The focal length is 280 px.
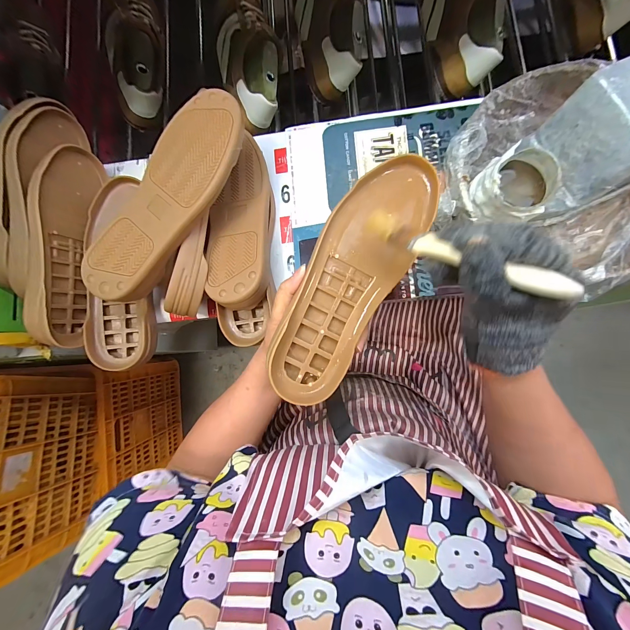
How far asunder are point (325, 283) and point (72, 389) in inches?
32.38

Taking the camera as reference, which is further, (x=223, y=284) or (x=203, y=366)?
(x=203, y=366)

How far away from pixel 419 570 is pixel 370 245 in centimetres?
25.8

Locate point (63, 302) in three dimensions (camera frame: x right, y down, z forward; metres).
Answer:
(-0.330, -0.017, 0.372)

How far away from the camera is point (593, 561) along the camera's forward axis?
192mm

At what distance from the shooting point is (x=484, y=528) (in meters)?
0.196

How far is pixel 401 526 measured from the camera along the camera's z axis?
208 millimetres

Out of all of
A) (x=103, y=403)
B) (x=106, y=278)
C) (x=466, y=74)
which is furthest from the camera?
(x=103, y=403)

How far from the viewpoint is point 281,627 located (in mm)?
155

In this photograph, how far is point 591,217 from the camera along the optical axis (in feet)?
1.158

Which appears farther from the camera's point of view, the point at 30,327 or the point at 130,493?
the point at 30,327

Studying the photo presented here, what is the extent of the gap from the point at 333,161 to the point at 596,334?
1.253 meters

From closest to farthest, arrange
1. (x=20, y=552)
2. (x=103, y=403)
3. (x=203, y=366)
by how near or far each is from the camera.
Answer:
(x=20, y=552) → (x=103, y=403) → (x=203, y=366)

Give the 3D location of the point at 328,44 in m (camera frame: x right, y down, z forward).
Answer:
(0.019, -0.398, 0.418)

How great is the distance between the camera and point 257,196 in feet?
1.208

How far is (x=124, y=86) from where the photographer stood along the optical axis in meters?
0.444

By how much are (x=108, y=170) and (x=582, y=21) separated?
2.414 feet

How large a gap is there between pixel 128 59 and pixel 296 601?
68.3 cm

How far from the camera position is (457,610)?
6.30 inches

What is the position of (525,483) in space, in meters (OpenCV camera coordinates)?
(0.199, 0.160, 0.269)

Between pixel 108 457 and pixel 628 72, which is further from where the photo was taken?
pixel 108 457

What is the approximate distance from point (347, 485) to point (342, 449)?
0.023 m

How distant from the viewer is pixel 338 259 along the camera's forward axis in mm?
282
